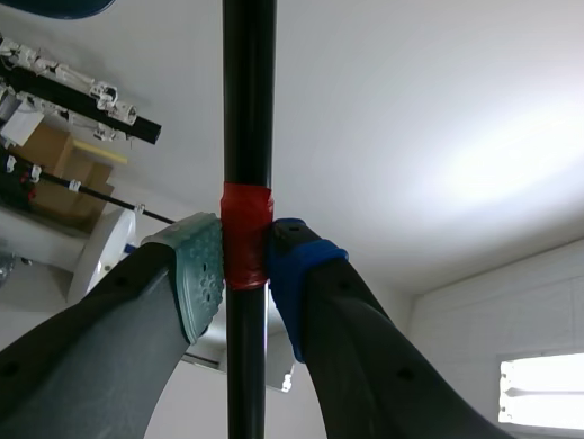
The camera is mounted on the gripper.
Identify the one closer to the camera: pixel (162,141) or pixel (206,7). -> Pixel (206,7).
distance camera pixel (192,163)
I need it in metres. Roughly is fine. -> 2.1 metres.
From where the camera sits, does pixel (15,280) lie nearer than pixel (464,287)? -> Yes.
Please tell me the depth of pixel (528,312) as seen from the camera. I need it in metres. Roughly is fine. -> 2.0 metres.
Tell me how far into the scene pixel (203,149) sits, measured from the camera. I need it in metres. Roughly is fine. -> 2.0 metres.
